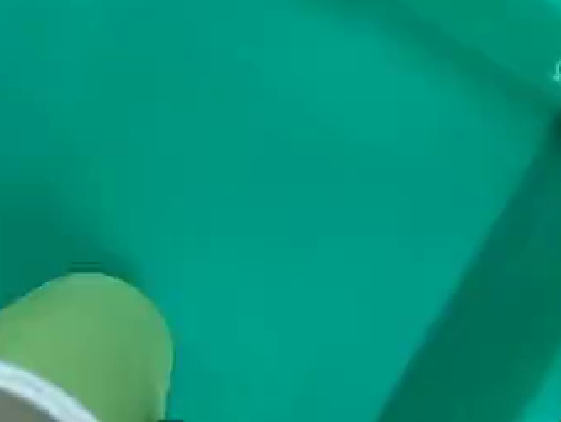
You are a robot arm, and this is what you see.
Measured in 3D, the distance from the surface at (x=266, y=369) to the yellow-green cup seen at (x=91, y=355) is 9.0 centimetres.
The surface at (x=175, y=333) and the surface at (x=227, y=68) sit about 8.6 centimetres from each other.
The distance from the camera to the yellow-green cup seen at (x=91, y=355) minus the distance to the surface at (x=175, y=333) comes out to -7.4 centimetres.
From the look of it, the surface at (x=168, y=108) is 20.1 centimetres from the camera.
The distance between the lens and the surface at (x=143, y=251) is 20.3 centimetres.
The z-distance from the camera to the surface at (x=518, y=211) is 22.6 centimetres.
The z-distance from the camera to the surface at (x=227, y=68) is 20.4 centimetres.
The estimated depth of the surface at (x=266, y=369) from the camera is 21.4 centimetres.
